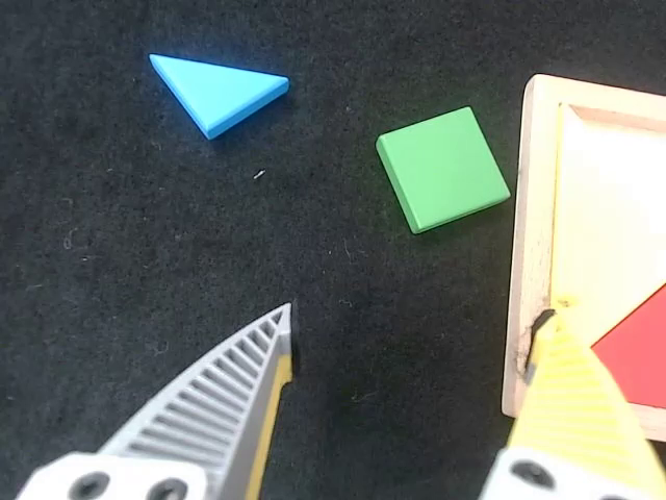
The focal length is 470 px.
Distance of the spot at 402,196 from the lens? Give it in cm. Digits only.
16.0
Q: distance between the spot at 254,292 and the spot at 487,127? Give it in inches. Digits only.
4.0
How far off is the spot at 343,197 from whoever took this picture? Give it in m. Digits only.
0.163
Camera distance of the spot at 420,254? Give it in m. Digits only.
0.161
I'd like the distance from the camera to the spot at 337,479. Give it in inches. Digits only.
5.7
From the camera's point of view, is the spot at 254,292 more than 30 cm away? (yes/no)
no
